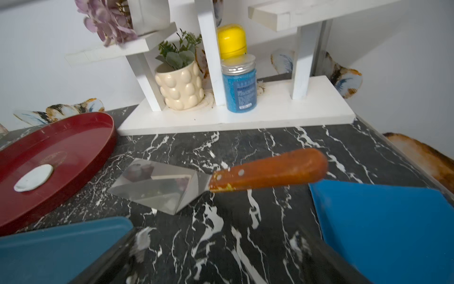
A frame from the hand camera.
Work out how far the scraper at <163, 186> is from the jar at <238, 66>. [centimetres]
22.0 centimetres
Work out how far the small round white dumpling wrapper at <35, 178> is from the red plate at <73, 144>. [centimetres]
9.7 centimetres
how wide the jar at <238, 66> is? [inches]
2.3 inches
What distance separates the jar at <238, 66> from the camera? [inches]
10.4 inches
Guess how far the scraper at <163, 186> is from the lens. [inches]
9.8 inches
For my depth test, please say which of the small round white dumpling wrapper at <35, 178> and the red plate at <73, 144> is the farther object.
the red plate
